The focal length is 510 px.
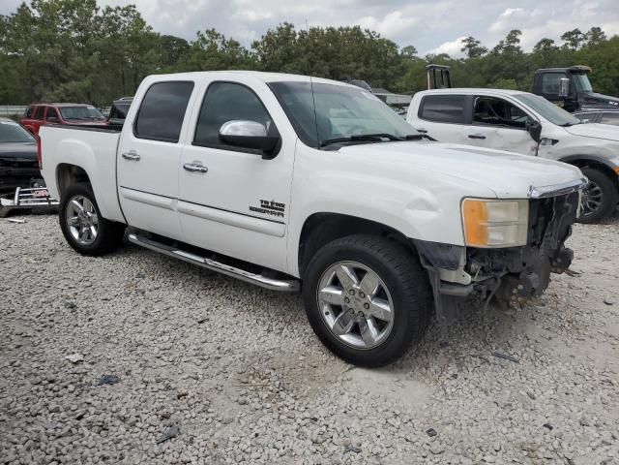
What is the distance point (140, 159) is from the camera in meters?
4.48

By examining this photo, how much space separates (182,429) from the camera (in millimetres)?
2734

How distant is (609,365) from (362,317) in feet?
5.60

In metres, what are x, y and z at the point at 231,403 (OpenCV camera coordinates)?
(-0.45, 0.99, 2.97)

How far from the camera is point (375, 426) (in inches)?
109

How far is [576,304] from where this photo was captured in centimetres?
438

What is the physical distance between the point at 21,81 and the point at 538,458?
140ft

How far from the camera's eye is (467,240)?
2.78 meters

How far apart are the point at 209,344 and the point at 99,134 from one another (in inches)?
102

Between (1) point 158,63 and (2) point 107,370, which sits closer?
(2) point 107,370

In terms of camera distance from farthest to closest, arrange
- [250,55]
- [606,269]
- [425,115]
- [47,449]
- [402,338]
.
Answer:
1. [250,55]
2. [425,115]
3. [606,269]
4. [402,338]
5. [47,449]

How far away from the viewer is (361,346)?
3.24 metres

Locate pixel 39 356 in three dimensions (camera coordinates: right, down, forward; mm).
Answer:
(-1800, 828, 3412)

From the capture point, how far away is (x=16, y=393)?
2986 mm

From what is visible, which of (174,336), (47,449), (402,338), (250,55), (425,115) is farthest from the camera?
(250,55)

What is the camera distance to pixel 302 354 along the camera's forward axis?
11.6ft

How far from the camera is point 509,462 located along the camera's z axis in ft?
8.26

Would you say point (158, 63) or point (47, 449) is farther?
point (158, 63)

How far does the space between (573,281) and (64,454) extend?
449 centimetres

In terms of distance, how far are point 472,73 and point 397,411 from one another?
67.0 meters

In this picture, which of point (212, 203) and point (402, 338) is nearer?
point (402, 338)

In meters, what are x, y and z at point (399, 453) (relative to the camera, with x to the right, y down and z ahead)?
(0.46, 1.11, 2.58)

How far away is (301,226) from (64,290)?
248cm
